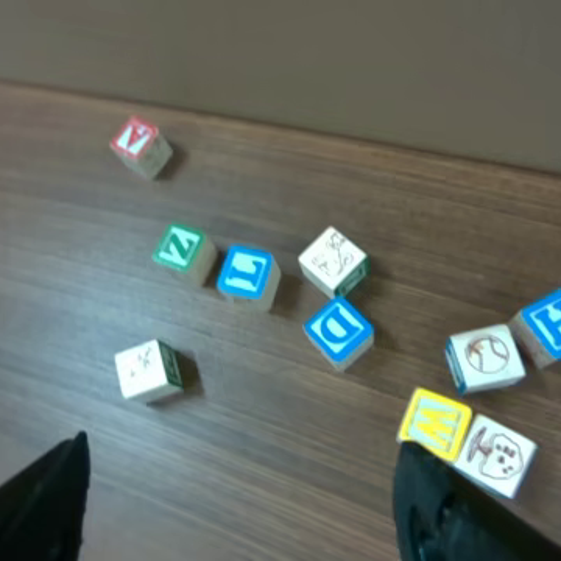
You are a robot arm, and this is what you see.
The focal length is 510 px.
Left or right: which way does the yellow cube seen at x=438, y=418 travel to reach the red-bordered cube seen at x=144, y=150 in this shot? Left
Quick one: in the image, is the yellow cube seen at x=438, y=418 down or up from the pale bird-marked cube seen at x=331, y=259? Down
To bring the red-bordered cube seen at x=144, y=150 over to the yellow cube seen at x=438, y=418, does the robot need to move it down or up in the image? Down
Going by the photo, to move the red-bordered cube seen at x=144, y=150 to where the pale bird-marked cube seen at x=331, y=259 is, would you go right or left? Right
